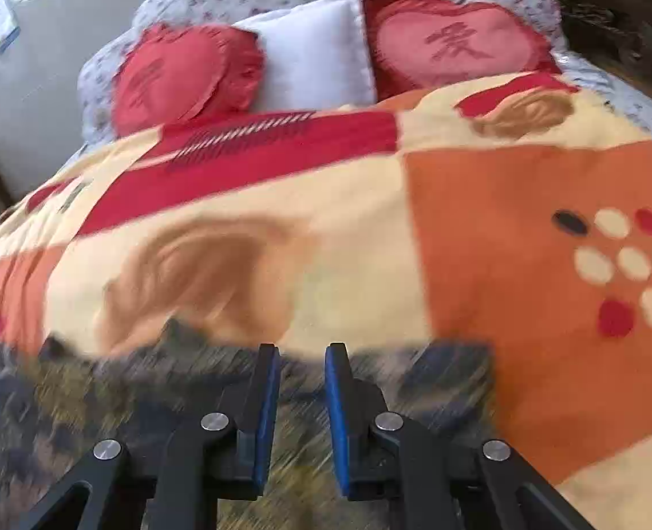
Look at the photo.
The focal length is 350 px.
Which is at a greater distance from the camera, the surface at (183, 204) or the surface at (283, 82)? The surface at (283, 82)
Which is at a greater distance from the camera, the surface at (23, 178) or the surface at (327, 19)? The surface at (23, 178)
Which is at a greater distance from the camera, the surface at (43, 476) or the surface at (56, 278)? The surface at (56, 278)
